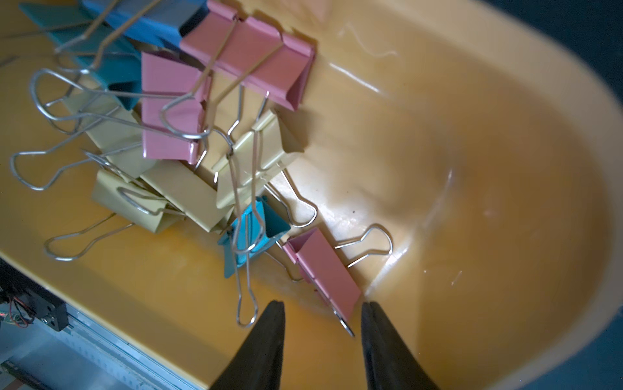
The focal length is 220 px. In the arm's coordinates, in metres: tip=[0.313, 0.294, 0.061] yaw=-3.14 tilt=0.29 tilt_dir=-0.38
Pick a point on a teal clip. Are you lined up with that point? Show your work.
Teal clip: at (277, 226)
Where the gripper would land: (335, 255)
Gap right in the image ≈ -0.034 m
Gap up in the image ≈ 0.016 m
Image right, in the arm's axes = (cos(yaw), sin(yaw)) = (cos(-3.14), sin(-3.14)) = (-1.000, -0.002)
Image up, in the arm's axes = (-sin(yaw), cos(yaw)) = (0.002, -1.000)
Move = gap right · image right + gap up · image up = -0.034 · (-1.000, -0.002) + 0.016 · (0.002, -1.000) = (0.034, -0.016) m
Target = tip + move = (0.313, 0.294) + (0.034, -0.016) = (0.347, 0.278) m
Length of the move = √(0.034² + (-0.016)²) = 0.038 m
Lined up (within 0.02 m)? 0.038 ≥ 0.02, so no
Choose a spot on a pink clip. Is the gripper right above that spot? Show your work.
Pink clip: at (280, 76)
Where the gripper would land: (335, 255)
Gap right in the image ≈ -0.026 m
Gap up in the image ≈ 0.091 m
Image right, in the arm's axes = (cos(yaw), sin(yaw)) = (cos(-3.14), sin(-3.14)) = (-1.000, -0.002)
Image up, in the arm's axes = (-sin(yaw), cos(yaw)) = (0.002, -1.000)
Move = gap right · image right + gap up · image up = -0.026 · (-1.000, -0.002) + 0.091 · (0.002, -1.000) = (0.026, -0.091) m
Target = tip + move = (0.313, 0.294) + (0.026, -0.091) = (0.339, 0.203) m
Length of the move = √(0.026² + (-0.091)²) = 0.095 m
Lined up (within 0.02 m)? 0.095 ≥ 0.02, so no
